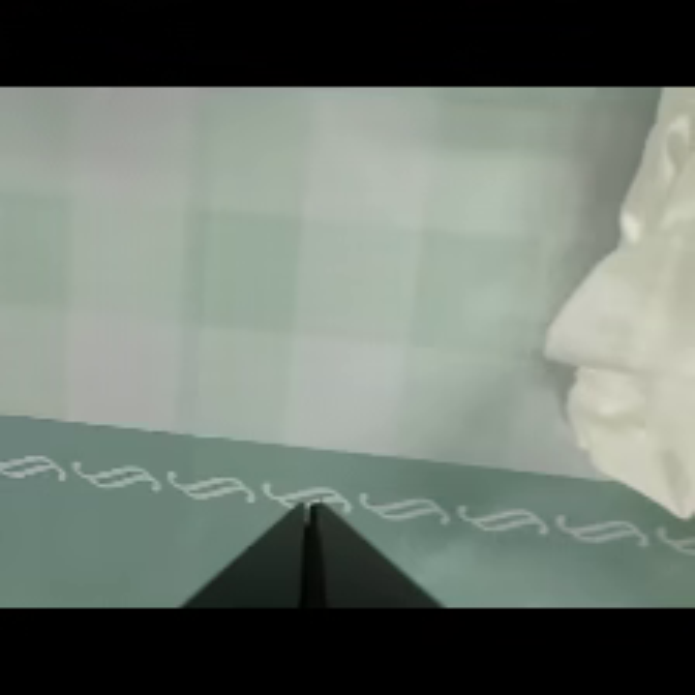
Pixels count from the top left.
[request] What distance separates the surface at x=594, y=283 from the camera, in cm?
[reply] 24.0cm
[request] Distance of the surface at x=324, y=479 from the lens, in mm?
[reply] 264mm
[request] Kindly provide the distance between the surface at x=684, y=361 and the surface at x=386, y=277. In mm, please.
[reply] 106mm
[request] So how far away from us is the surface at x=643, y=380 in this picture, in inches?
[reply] 9.7in
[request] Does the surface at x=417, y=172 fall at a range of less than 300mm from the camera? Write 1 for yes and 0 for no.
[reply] 1
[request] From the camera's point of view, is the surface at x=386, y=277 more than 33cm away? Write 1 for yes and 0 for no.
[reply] 0
